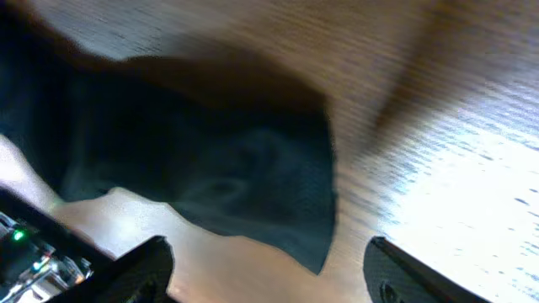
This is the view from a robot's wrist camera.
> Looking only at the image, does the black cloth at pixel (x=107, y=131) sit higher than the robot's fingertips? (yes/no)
Yes.
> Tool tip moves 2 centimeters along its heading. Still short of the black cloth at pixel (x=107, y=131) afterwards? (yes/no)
Yes.
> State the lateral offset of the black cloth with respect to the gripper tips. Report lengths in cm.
left by 8.1
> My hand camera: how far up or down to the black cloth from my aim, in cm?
up by 2.3
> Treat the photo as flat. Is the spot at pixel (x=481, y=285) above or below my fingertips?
Below.
